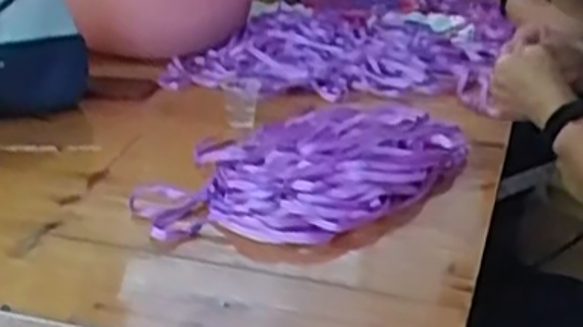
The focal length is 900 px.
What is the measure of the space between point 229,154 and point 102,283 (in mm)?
285

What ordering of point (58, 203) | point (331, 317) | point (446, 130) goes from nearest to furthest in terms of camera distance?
point (331, 317) → point (58, 203) → point (446, 130)

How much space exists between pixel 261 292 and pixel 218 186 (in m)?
0.202

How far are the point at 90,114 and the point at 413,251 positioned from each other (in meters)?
0.614

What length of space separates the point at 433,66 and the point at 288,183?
0.557 m

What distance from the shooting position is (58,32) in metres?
1.176

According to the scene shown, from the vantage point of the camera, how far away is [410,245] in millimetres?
797

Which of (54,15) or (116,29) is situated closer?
(54,15)

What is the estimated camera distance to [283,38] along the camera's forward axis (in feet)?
4.725

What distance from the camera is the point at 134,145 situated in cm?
107.8

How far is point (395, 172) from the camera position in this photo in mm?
903

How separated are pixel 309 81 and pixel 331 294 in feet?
2.049

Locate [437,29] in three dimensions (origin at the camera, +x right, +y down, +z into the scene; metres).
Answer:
(0.242, -0.222, 1.529)

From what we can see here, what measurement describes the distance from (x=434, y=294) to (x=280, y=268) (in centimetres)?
13.2

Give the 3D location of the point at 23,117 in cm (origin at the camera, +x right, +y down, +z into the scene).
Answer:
(-35.2, -6.0, 117.4)

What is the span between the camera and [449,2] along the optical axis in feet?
5.481

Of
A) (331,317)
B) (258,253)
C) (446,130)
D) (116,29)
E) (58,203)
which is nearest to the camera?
(331,317)

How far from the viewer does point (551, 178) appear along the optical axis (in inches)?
41.83

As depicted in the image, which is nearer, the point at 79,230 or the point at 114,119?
the point at 79,230

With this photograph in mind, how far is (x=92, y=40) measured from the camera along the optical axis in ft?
5.195

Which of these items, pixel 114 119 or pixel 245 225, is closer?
pixel 245 225

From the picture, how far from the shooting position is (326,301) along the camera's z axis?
28.07 inches

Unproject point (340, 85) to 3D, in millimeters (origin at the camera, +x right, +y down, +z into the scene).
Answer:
(69, -110, 1301)
